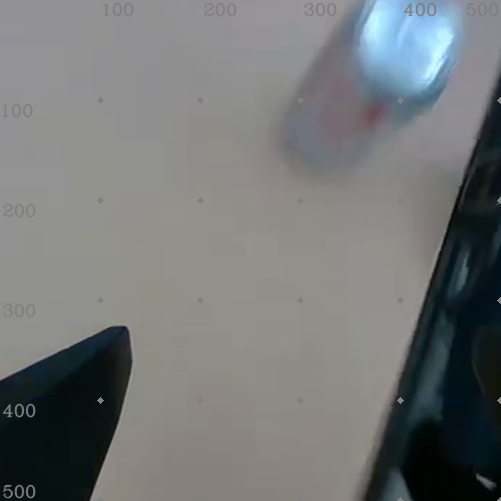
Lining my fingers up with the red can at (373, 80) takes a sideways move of 0.051 meters right.
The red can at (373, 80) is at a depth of 0.256 meters.
